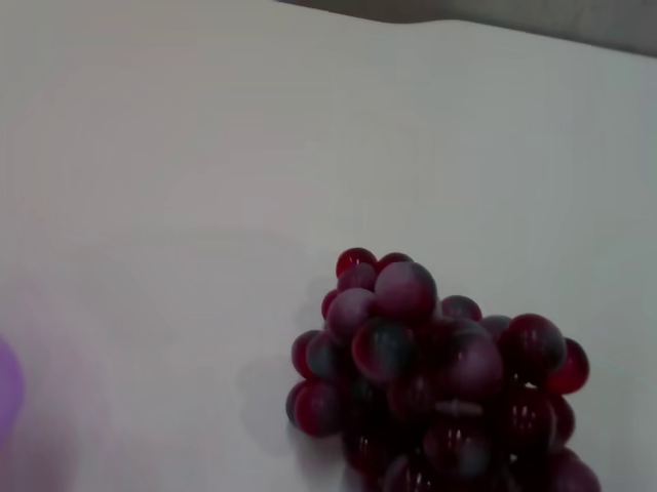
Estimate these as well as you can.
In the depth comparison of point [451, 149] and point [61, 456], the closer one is point [61, 456].
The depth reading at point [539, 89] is 42.9cm.
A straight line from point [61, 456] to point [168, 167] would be 16.9cm long.
